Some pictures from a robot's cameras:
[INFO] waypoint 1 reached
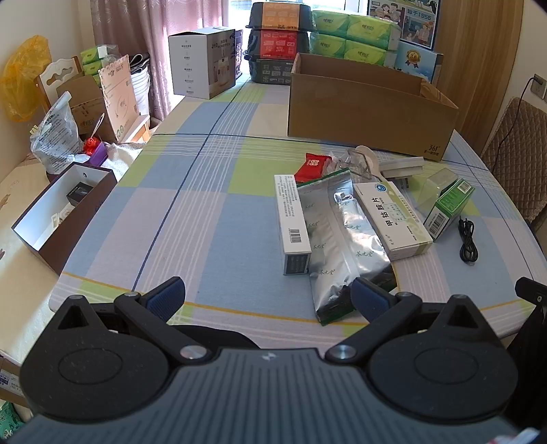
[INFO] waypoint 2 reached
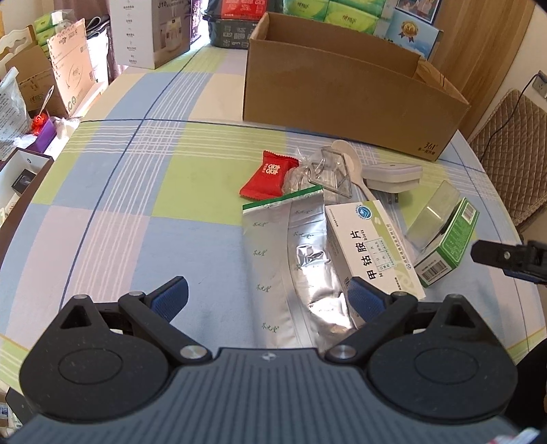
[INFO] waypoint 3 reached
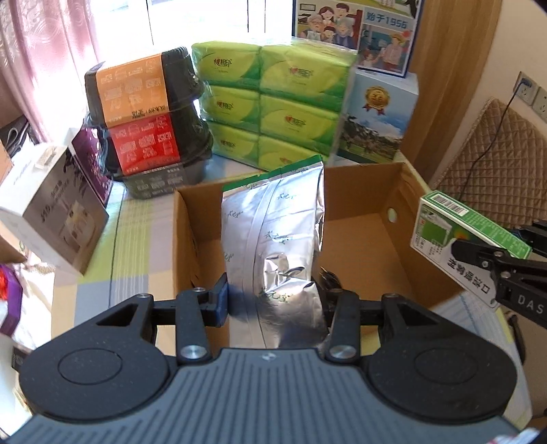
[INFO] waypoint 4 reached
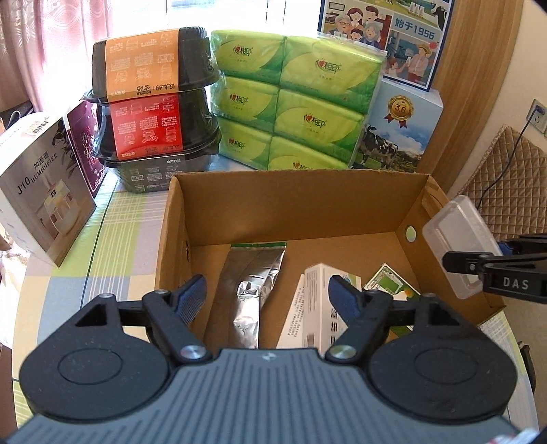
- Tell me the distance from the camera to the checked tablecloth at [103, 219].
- Maybe 36.0 cm.
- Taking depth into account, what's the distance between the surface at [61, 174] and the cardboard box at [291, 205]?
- Straight line: 32.6 cm.
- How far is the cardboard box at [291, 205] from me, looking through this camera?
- Approximately 30.9 cm.
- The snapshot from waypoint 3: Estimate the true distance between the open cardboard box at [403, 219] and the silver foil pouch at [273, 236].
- 32.3 cm
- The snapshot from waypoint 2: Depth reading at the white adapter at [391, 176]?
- Maybe 25.9 cm.
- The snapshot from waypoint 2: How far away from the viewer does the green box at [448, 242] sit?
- About 20.3 cm from the camera.
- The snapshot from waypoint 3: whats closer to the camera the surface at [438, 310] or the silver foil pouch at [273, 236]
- Pretty sure it's the silver foil pouch at [273, 236].
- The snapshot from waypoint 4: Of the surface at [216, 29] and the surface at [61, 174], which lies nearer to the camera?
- It's the surface at [61, 174].
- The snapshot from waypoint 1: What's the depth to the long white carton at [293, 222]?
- Roughly 26.6 cm from the viewpoint.
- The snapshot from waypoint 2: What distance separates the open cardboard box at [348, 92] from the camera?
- About 29.4 cm from the camera.
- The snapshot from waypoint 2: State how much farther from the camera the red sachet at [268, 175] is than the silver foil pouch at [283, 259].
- Around 8.3 cm deeper.
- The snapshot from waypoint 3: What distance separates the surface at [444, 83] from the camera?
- Close to 55.5 cm.
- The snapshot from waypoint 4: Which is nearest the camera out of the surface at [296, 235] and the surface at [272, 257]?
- That would be the surface at [272, 257].
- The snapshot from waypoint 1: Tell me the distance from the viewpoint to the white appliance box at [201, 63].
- I'd say 53.4 cm.
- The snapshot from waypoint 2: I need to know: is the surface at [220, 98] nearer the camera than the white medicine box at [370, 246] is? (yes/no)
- no
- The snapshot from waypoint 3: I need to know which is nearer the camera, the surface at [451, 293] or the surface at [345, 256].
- The surface at [451, 293].
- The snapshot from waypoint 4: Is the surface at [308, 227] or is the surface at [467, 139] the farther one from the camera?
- the surface at [467, 139]
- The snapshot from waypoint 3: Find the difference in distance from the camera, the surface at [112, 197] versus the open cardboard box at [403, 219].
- Approximately 9.2 cm.
